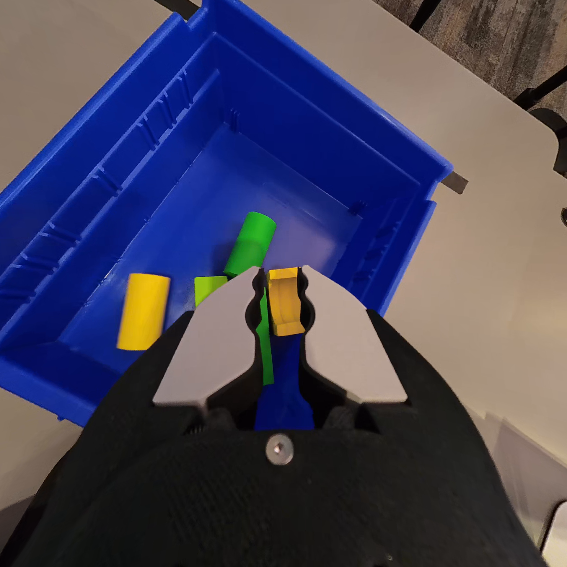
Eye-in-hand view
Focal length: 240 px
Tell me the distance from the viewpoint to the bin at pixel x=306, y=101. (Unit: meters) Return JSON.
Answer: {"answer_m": 0.191}
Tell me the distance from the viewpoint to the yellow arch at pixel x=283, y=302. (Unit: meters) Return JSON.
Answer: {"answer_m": 0.227}
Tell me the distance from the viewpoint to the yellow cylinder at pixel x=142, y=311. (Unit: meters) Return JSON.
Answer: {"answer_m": 0.188}
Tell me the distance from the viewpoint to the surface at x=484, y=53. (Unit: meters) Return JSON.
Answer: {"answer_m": 1.345}
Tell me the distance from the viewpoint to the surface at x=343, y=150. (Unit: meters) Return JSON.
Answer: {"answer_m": 0.211}
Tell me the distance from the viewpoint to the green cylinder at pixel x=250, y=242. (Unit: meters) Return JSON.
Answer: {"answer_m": 0.212}
